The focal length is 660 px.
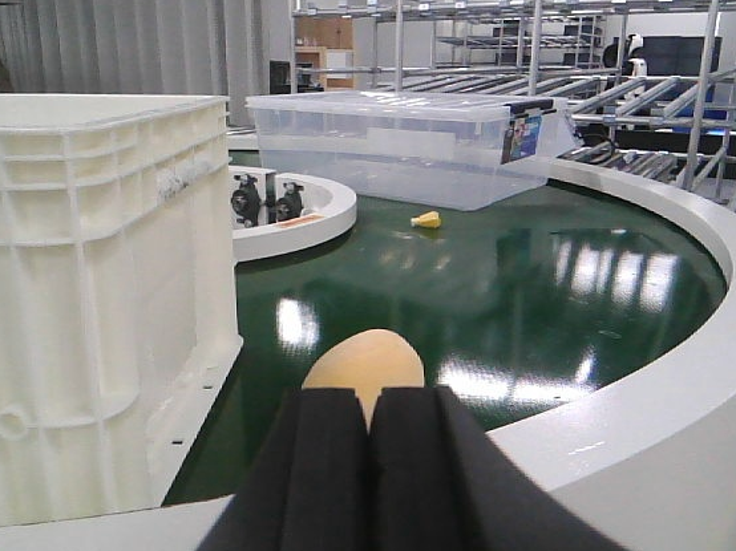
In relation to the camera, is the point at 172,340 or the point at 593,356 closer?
the point at 172,340

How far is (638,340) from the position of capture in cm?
61.6

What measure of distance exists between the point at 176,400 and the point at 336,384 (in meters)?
0.126

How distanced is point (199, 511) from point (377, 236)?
0.688 metres

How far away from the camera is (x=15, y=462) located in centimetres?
31.5

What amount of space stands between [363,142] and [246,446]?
0.890 metres

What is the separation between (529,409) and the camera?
1.653 ft

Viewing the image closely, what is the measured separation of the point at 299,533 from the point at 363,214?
1.029 m

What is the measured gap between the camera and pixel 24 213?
283mm

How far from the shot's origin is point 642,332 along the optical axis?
0.635 metres

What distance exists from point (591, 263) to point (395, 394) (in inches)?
30.98

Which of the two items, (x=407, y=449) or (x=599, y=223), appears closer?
(x=407, y=449)

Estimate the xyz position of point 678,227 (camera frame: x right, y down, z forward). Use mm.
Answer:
(471, -73, 1009)

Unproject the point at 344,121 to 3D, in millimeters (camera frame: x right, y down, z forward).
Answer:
(-44, -298, 1270)

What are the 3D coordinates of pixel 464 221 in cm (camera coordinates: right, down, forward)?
(15.4, -8.7, 105.0)

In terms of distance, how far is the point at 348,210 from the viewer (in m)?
1.001

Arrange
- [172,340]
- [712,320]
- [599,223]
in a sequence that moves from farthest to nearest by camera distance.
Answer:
[599,223]
[712,320]
[172,340]

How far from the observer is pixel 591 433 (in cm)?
38.1

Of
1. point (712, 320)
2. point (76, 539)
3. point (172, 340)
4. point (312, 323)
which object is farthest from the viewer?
point (312, 323)

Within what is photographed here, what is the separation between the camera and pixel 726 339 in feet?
1.661

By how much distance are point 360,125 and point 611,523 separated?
999 mm

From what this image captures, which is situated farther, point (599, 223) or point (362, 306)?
point (599, 223)

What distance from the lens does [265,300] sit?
713mm
